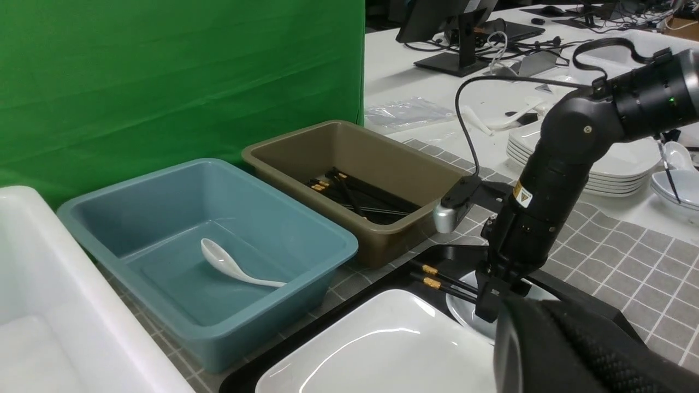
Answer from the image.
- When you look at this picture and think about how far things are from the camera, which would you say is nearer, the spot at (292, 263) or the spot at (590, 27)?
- the spot at (292, 263)
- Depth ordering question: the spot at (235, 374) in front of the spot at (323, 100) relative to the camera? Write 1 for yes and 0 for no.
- 1
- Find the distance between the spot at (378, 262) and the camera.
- 25.9 inches
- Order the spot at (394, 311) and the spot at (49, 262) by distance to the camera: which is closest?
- the spot at (49, 262)
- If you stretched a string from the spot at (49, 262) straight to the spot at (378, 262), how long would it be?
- 14.7 inches
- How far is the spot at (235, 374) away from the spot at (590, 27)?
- 91.2 inches
